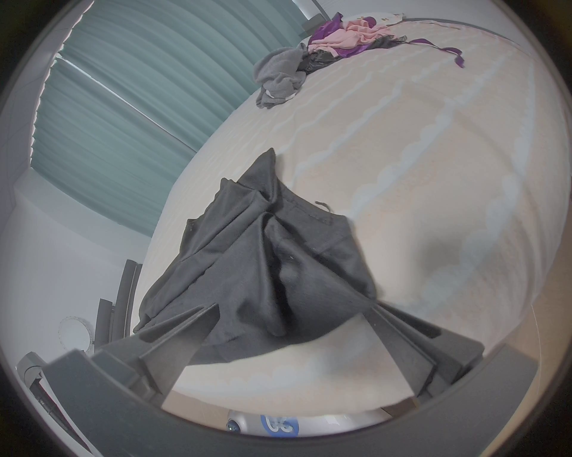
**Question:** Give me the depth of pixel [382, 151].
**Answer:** 111 mm, roughly.

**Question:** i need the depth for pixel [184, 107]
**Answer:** Estimated at 1036 mm.

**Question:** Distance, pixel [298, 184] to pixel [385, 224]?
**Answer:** Just about 93 mm.

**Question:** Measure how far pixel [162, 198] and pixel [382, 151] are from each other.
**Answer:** My estimate is 2312 mm.

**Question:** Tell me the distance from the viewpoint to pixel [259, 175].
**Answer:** Roughly 181 mm.

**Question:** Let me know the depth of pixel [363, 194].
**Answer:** It's roughly 107 mm from the lens.

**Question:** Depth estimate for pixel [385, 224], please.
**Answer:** Depth: 89 mm.

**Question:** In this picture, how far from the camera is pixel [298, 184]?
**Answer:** The depth is 155 mm.

